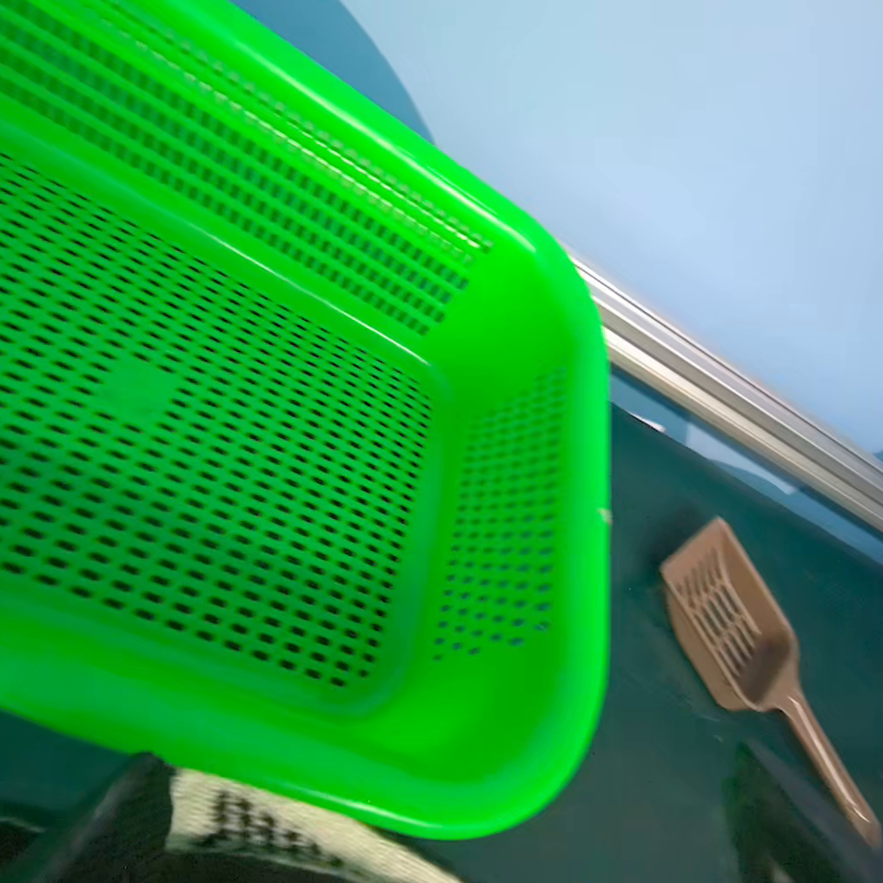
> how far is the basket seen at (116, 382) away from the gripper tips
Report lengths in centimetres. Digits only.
21
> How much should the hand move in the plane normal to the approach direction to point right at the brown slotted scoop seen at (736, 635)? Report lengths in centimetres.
18 right, 19 down
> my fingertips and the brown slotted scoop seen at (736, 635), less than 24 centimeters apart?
no
